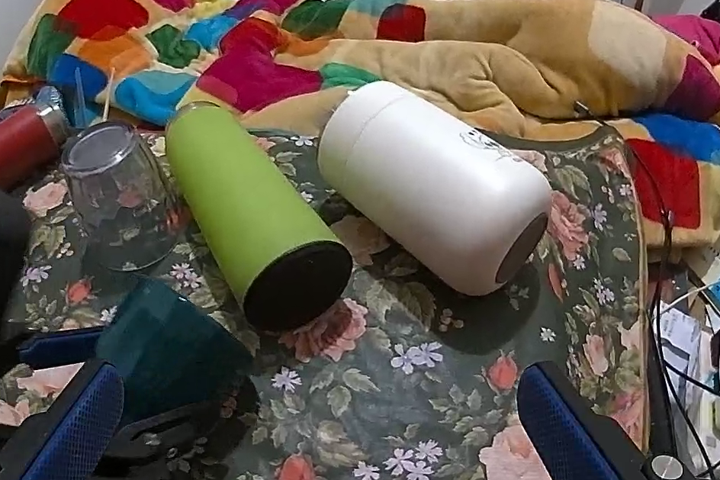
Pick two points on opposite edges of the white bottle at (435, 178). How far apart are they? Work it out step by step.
Real size ≈ 7.7 cm
Edge pixels: (390, 235), (476, 129)
Size in pixels = sqrt((476 - 390)^2 + (235 - 129)^2) = 136 px
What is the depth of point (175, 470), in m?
0.213
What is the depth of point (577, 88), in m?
0.538
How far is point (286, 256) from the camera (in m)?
0.225
